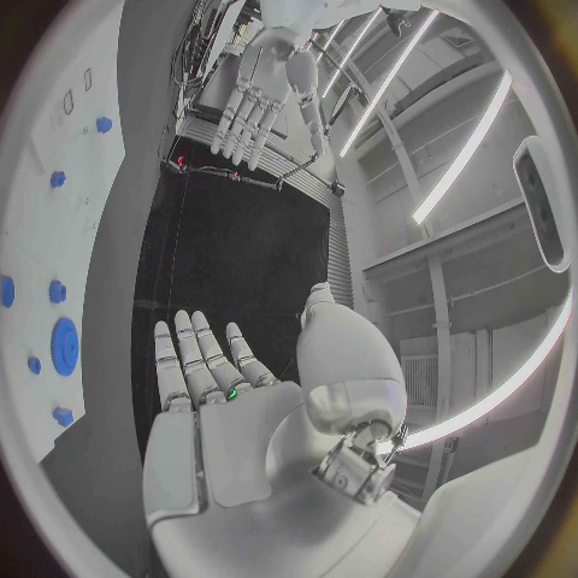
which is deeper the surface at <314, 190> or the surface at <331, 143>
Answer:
surface at <331, 143>
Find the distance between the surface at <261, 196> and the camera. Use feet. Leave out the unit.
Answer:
3.6
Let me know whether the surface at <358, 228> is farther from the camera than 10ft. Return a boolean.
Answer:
false
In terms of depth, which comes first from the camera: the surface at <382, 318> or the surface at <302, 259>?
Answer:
surface at <302, 259>
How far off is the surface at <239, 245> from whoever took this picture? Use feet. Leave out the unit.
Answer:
3.2
